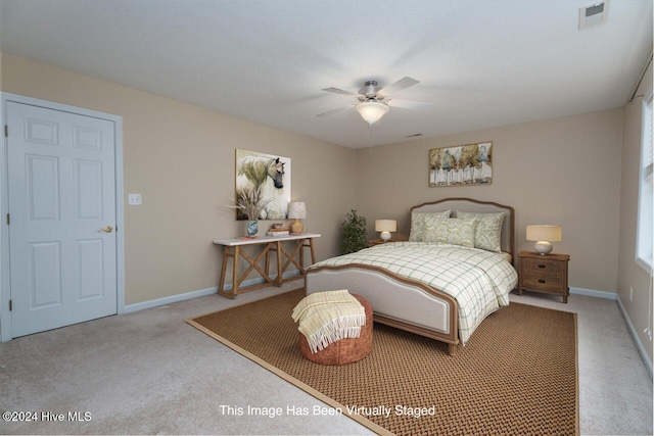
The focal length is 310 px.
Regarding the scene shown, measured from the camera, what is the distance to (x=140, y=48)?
244 centimetres

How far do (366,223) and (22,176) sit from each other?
193 inches

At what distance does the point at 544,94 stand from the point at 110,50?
13.6 feet

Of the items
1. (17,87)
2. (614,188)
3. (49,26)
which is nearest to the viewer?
(49,26)

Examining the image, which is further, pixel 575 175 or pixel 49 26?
pixel 575 175

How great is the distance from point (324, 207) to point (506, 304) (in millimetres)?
3318

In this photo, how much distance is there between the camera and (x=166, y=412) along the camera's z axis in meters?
1.72

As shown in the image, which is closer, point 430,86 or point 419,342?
point 419,342

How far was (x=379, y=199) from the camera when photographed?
5930 mm

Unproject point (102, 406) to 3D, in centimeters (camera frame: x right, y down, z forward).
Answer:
(-129, 108, 176)

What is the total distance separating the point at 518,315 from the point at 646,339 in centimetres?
106

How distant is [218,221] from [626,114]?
503 centimetres

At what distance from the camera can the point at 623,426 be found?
159 cm

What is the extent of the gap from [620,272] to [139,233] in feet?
18.0

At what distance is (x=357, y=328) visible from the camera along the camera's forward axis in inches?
87.1

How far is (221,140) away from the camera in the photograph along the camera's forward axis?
13.3 ft

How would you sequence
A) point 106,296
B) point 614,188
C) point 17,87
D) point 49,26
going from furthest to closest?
point 614,188 > point 106,296 > point 17,87 > point 49,26

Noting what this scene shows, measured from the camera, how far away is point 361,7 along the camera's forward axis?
75.3 inches

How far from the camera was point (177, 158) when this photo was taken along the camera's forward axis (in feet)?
12.0

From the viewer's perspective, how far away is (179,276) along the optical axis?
3715 mm

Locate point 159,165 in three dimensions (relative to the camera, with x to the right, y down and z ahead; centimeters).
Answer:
(-190, -59, 350)

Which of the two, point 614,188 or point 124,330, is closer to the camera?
point 124,330

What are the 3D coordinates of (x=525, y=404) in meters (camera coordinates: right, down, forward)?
(1.14, 1.07, 1.75)
